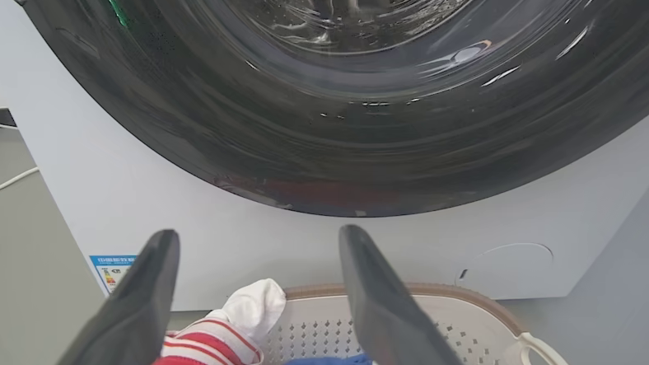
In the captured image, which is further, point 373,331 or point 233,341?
point 233,341

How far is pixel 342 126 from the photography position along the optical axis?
0.328 meters

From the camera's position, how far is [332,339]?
1.461ft

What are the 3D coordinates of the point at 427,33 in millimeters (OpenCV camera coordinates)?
(84, -123, 354)

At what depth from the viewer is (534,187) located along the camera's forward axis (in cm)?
42.6

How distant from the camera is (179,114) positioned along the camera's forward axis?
0.300m

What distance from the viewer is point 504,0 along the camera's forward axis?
34.7cm

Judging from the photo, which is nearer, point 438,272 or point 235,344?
point 235,344

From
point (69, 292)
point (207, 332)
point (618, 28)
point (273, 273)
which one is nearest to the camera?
point (618, 28)

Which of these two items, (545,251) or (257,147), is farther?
(545,251)

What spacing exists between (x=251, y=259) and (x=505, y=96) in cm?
29.5

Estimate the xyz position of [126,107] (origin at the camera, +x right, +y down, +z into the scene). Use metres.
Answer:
(-0.148, -0.056, 0.291)

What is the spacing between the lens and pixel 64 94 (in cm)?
31.1

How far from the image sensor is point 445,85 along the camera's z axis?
339 millimetres

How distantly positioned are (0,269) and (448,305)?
67.7 cm

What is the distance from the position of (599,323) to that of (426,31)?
1.578 feet

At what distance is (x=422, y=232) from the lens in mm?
453

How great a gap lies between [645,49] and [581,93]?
45 millimetres

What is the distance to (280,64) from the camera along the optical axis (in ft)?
1.094

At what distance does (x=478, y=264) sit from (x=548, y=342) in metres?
0.162

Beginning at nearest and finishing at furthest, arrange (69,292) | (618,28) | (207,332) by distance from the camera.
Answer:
(618,28) < (207,332) < (69,292)

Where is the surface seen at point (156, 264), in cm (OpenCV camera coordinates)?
(-3.7, 1.8, 8.5)

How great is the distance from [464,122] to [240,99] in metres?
0.173
